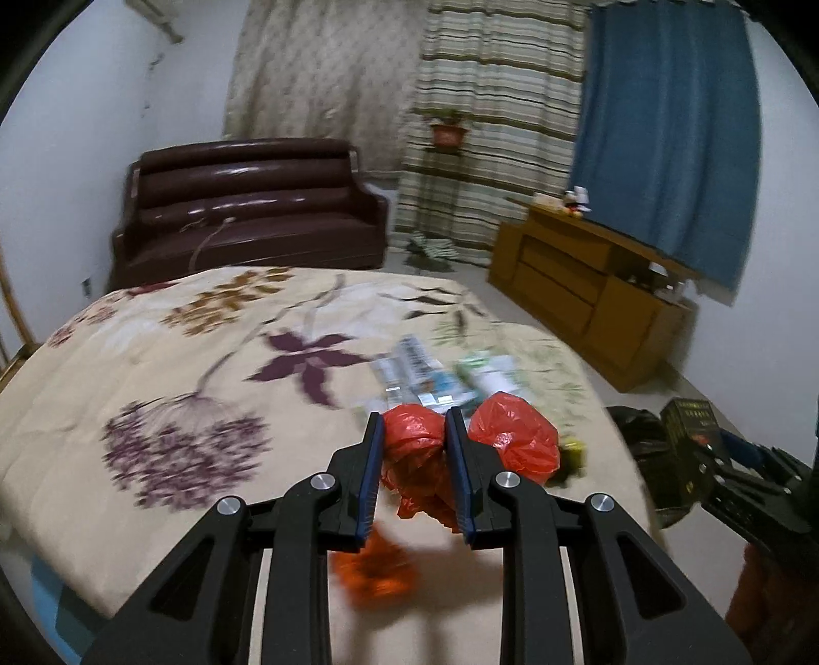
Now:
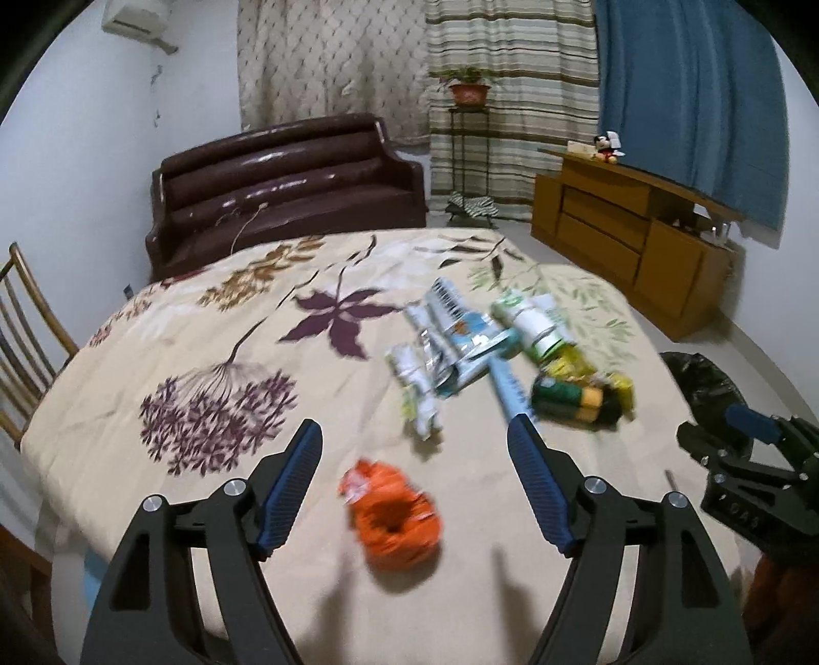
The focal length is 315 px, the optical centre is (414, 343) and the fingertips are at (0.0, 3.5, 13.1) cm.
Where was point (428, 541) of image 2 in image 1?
[407, 586]
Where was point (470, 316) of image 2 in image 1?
[437, 375]
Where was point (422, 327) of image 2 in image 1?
[390, 381]
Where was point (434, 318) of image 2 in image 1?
[401, 373]
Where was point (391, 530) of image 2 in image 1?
[373, 576]
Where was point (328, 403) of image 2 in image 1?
[302, 451]
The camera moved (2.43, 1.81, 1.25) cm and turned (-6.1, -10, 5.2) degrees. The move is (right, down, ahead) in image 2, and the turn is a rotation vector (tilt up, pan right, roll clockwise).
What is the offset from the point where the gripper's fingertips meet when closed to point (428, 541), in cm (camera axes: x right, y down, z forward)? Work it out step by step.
In image 1: (407, 586)
Lens distortion: large, but it mostly cancels out here
With the camera's turn undone = (407, 586) rotated by (6.1, 10, -5.2) degrees = (480, 537)
Parallax in x = 480 − 428 = 52 px
Pixels from centre = 480 − 414 = 66 px
Depth = (focal length × move right − pixels from centre × move ahead) / parallax = (315 × 2.43 − 66 × 1.25) / 52 = (765.45 − 82.5) / 52 = 682.95 / 52 = 13.1 cm
Right of the camera ≈ 0.7 cm
Down from the camera ≈ 9.6 cm
From the fingertips = (right, down, depth) − fingertips = (0.7, 9.6, 13.1) − (0.0, 3.5, 13.1) = (0.7, 6.1, 0.0) cm
If I closed now, would that point be between the fingertips? no
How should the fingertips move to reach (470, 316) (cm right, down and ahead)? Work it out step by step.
In image 1: (437, 375)
Lens distortion: small
With the camera's turn undone = (437, 375) rotated by (6.1, 10, -5.2) degrees = (495, 337)
Parallax in x = 495 − 470 = 25 px
Pixels from centre = 495 − 414 = 81 px
Depth = (focal length × move right − pixels from centre × move ahead) / parallax = (315 × 2.43 − 81 × 1.25) / 25 = (765.45 − 101.25) / 25 = 664.2 / 25 = 26.6 cm
Right of the camera = (x − centre x) × depth / focal length = (470 − 414) × 26.6 / 315 = 4.7 cm
Down from the camera = (y − centre y) × depth / focal length = (316 − 343) × 26.6 / 315 = -2.3 cm
From the fingertips = (right, down, depth) − fingertips = (4.7, -2.3, 26.6) − (0.0, 3.5, 13.1) = (4.7, -5.8, 13.5) cm
If I closed now, would that point be between the fingertips? no
